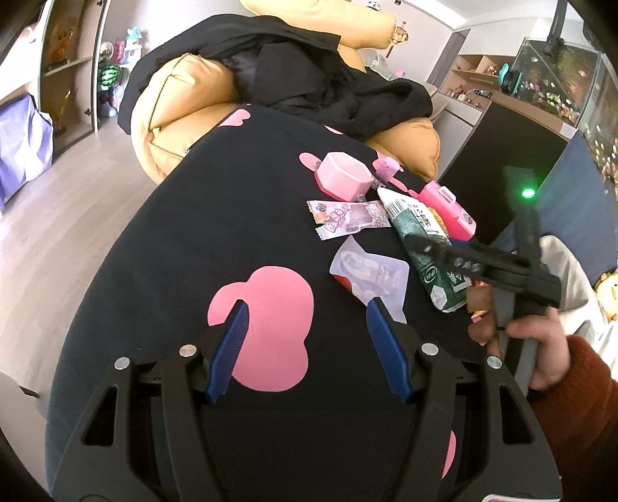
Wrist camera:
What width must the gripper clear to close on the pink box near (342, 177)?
6.2 centimeters
